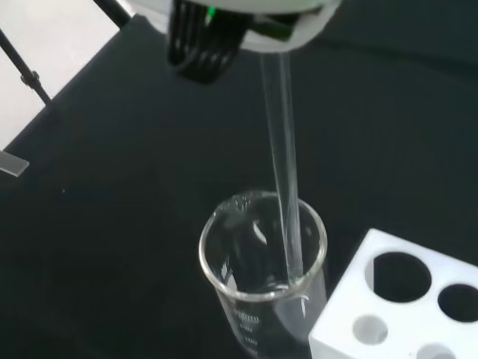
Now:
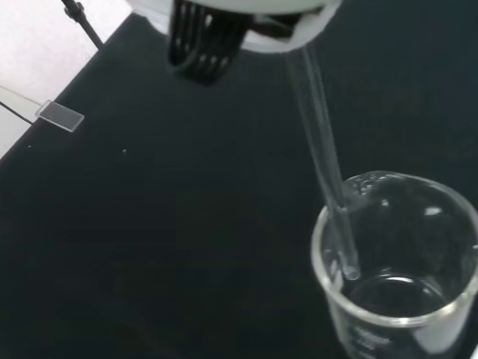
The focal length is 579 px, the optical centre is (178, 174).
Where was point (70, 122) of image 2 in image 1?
[16, 168]
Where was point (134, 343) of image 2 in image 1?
[65, 352]
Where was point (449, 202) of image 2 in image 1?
[302, 210]
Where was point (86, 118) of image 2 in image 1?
[31, 164]
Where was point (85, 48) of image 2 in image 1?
hidden
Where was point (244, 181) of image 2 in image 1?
[165, 213]
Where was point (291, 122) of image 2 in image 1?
[205, 164]
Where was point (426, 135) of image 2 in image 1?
[311, 173]
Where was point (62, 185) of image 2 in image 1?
[7, 221]
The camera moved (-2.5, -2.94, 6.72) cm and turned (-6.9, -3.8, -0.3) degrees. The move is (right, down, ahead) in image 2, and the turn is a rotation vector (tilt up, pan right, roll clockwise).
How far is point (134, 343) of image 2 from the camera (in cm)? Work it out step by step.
Match in image 1: (65, 352)
Lens distortion: small
Corrected for the turn = (65, 352) rotated by (6.9, 3.8, 0.3) degrees = (106, 276)
Disparity in y = 276 - 343 = -67 px
Pixels from centre = 276 - 174 = 102 px
Depth = (focal length · move down - pixels from centre · move ahead) / disparity = (579 · (-2.94) - 102 · 6.72) / (-67) = (-1702.26 - 685.44) / (-67) = -2387.7 / (-67) = 35.6 cm
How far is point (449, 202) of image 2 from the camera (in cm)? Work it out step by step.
Match in image 1: (302, 210)
Lens distortion: small
Corrected for the turn = (302, 210) rotated by (6.9, 3.8, 0.3) degrees = (343, 141)
Disparity in x = 343 - 449 = -106 px
Pixels from centre = 343 - 178 = 165 px
Depth = (focal length · move right - pixels from centre · move ahead) / disparity = (579 · (-2.5) - 165 · 6.72) / (-106) = (-1447.5 - 1108.8) / (-106) = -2556.3 / (-106) = 24.1 cm
